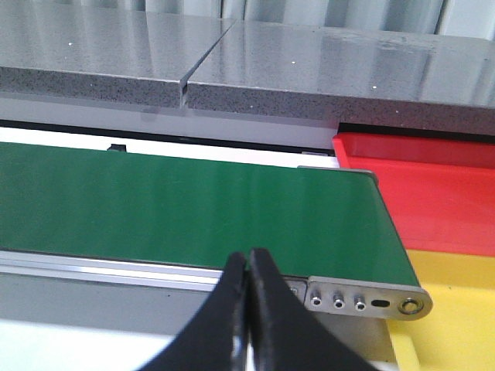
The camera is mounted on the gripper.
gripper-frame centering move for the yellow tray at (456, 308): Right: 0.173 m / down: 0.146 m.
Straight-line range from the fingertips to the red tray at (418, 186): 0.440 m.
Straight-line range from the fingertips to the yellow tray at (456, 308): 0.281 m.
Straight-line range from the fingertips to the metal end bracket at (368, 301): 0.162 m.
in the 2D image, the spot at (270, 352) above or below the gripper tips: Below.
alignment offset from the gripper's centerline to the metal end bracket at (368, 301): Right: 0.077 m / down: 0.093 m.
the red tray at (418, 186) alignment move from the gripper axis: Right: 0.219 m / down: 0.115 m.
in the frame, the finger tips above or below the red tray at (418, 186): Below.
